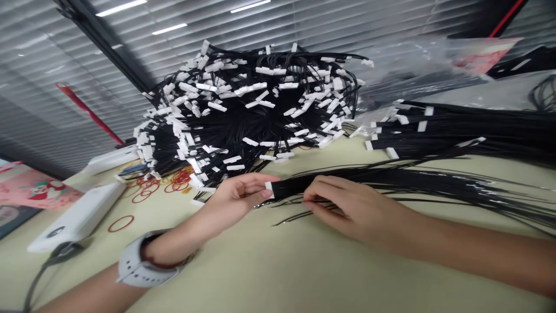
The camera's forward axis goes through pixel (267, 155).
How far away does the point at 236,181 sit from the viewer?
17.9cm

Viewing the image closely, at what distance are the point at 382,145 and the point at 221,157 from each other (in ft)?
1.007

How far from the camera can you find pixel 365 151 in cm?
26.7

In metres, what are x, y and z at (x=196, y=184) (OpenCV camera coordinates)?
(-0.119, 0.064, 0.228)

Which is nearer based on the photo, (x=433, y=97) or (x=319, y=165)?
(x=319, y=165)

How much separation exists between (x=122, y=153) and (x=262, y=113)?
1.674 ft

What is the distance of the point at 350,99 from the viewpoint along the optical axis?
0.355 meters

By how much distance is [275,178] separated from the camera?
0.190 m

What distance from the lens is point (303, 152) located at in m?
0.306

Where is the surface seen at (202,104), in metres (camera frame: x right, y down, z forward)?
(-0.130, -0.134, 0.273)

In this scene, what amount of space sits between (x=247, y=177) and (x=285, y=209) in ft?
0.284

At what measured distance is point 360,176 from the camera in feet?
0.688

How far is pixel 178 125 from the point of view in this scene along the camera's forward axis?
23.1 centimetres

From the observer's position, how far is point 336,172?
0.737ft

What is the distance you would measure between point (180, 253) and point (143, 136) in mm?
341

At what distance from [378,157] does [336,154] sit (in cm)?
6.8

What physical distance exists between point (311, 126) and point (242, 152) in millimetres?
154

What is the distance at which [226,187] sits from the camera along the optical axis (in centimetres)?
17.0

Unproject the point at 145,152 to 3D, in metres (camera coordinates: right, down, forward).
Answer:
(-0.300, -0.011, 0.338)

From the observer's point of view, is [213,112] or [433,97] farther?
[433,97]
